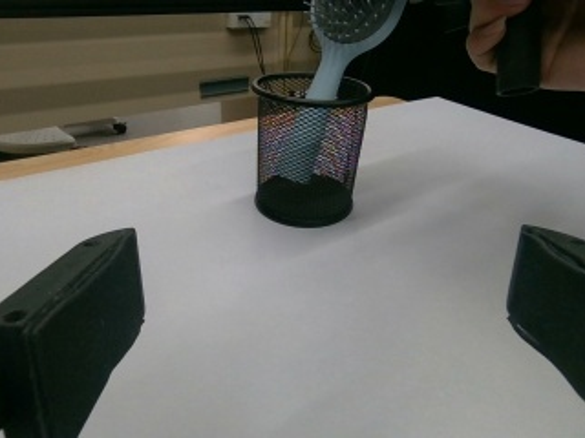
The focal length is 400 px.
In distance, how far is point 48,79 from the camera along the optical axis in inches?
47.01

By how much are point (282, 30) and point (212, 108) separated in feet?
2.70

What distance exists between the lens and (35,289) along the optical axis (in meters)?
0.06

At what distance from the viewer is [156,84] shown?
4.554 feet

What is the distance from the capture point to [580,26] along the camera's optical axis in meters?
0.23

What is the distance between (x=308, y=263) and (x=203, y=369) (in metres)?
0.10

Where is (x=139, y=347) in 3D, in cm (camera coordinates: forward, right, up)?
(20.6, -8.0, -6.8)

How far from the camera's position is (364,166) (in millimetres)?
411

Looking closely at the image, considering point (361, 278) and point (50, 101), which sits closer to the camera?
point (361, 278)

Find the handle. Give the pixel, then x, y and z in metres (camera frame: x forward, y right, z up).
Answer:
[326, 77], at (0.304, 0.026, 0.108)

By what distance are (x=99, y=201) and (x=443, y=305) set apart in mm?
276

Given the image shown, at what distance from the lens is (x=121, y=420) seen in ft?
0.56

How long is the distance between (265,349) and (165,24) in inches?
53.76

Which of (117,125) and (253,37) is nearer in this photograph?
(253,37)

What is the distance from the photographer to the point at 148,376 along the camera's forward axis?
0.628ft

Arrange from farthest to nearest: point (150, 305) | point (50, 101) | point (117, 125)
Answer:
point (117, 125)
point (50, 101)
point (150, 305)

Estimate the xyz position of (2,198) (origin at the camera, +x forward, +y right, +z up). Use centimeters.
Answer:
(32.6, -24.4, 1.8)

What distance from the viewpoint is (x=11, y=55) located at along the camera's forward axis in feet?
3.65
